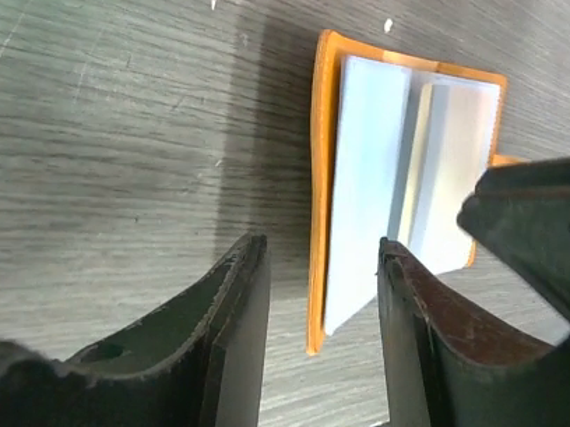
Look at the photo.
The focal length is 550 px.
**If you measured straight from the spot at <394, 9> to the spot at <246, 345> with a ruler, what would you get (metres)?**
0.158 metres

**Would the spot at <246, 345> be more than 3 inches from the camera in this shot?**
yep

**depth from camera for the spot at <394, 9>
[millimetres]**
213 millimetres

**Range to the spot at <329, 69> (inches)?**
7.3 inches

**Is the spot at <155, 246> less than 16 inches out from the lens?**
yep

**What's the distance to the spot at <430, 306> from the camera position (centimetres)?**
9.5 centimetres

